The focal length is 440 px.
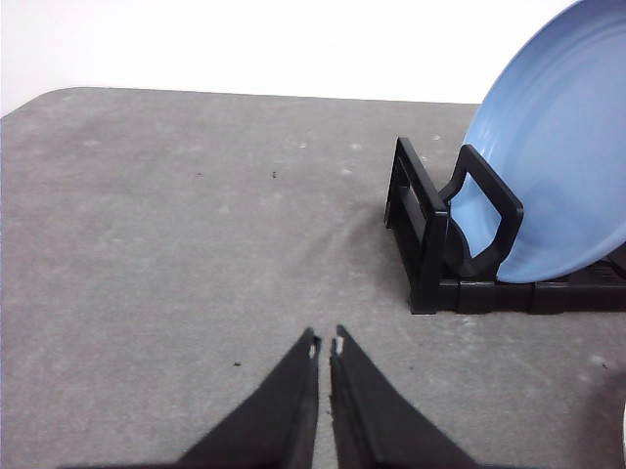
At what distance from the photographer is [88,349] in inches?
10.28

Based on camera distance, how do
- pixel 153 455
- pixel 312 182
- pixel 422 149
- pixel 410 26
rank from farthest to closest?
pixel 410 26, pixel 422 149, pixel 312 182, pixel 153 455

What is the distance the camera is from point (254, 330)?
279 millimetres

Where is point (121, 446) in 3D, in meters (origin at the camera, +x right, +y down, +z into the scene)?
(-0.097, 0.101, 0.213)

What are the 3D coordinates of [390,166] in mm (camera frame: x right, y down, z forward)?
(74, -76, 502)

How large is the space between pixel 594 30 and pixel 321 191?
25.3cm

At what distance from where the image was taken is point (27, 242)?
0.35m

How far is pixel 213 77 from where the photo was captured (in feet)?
2.25

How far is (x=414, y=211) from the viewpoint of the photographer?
1.075ft

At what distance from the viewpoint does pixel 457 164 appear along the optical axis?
365 millimetres

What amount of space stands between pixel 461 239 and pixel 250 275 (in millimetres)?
157

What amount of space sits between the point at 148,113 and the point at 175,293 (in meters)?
0.39

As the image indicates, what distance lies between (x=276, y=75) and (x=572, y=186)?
505 millimetres

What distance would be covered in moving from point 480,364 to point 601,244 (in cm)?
9.5

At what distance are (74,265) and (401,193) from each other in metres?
0.25

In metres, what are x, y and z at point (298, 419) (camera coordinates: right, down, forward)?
(-0.005, 0.033, 0.080)

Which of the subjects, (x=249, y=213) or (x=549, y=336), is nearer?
(x=549, y=336)

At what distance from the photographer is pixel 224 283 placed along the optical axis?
1.035 ft

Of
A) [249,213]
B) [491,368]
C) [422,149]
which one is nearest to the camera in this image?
[491,368]

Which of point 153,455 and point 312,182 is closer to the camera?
point 153,455

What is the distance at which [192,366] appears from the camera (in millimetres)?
254

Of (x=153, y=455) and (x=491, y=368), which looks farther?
(x=491, y=368)

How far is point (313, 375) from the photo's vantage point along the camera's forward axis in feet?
0.32
